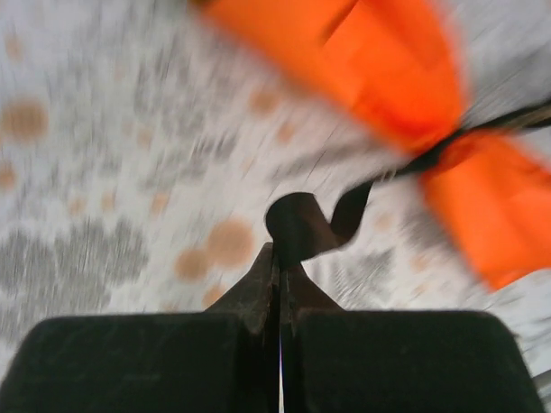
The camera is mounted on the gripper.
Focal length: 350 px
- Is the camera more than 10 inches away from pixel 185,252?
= Yes
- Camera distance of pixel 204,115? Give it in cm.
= 35
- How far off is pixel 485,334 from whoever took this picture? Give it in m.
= 0.03
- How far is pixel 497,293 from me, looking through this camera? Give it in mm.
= 377
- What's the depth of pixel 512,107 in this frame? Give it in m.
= 0.39
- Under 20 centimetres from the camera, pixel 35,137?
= No
